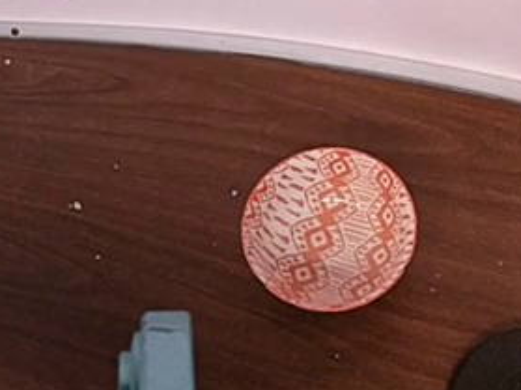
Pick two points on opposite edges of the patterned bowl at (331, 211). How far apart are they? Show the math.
Actual span ≈ 11.8 cm
Edge pixels: (241, 230), (415, 230)
Apparent span = 415 − 241 = 174 px
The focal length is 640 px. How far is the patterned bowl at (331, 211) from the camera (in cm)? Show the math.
Distance = focal length × actual span ÷ apparent span = 640 × 11.8 ÷ 174 = 43.4 cm
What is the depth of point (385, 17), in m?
0.472
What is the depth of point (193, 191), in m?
0.514
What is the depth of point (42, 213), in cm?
55.5
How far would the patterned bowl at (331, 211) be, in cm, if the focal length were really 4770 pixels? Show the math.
Distance = focal length × actual span ÷ apparent span = 4770 × 11.8 ÷ 174 = 323.5 cm
